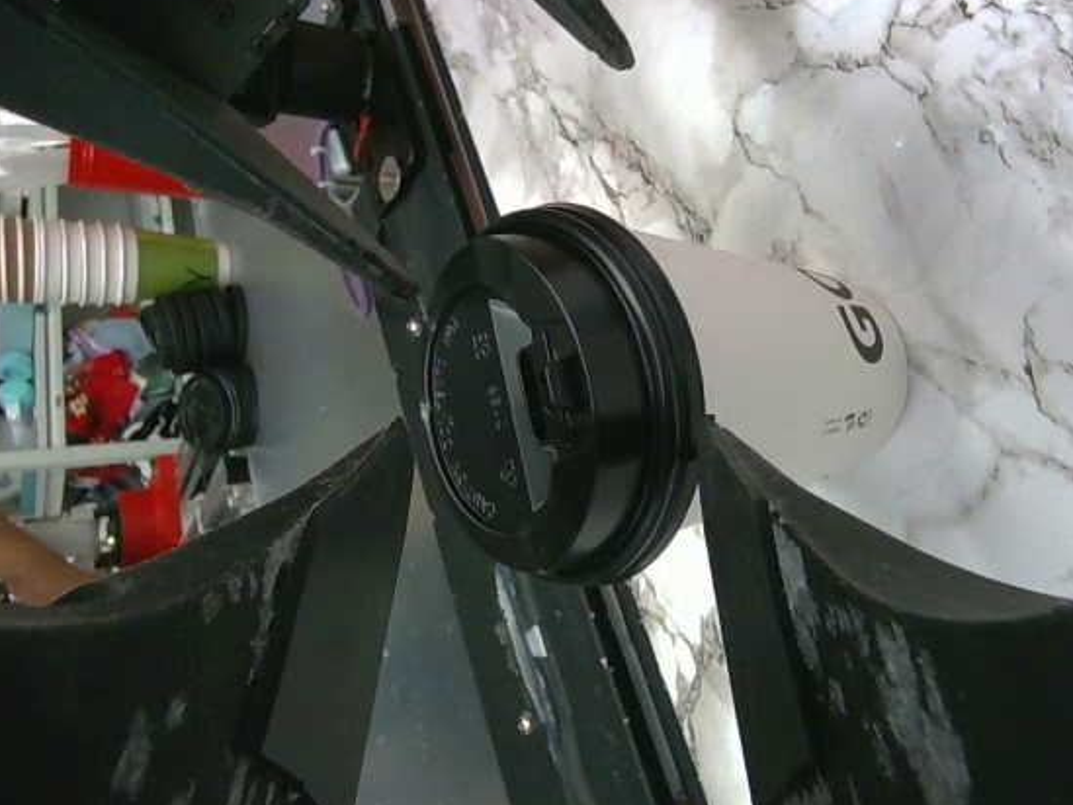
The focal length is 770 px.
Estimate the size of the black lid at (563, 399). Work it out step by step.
Actual span ≈ 8.2 cm
Endpoints: (563, 206), (563, 579)
Span in the image = 579 - 206 = 373 px
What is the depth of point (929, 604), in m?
0.07
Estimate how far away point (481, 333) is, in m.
0.18
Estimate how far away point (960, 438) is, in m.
0.22
